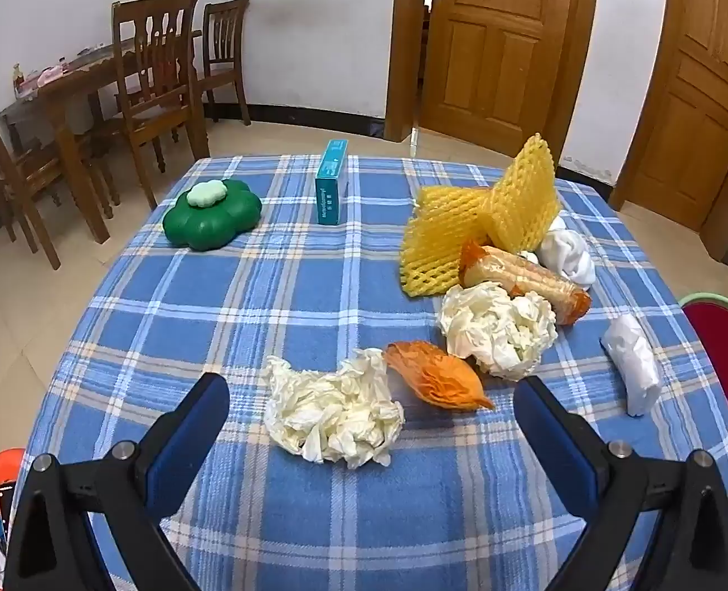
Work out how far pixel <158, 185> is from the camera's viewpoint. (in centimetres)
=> Approximately 148.5 cm.
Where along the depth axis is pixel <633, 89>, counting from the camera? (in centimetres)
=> It's 102.6 cm away.
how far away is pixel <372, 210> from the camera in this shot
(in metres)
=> Roughly 0.324 m.
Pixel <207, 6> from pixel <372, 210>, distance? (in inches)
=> Roughly 94.3 in.
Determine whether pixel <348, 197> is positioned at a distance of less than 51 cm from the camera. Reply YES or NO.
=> YES
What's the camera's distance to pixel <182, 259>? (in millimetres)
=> Maybe 267 mm.
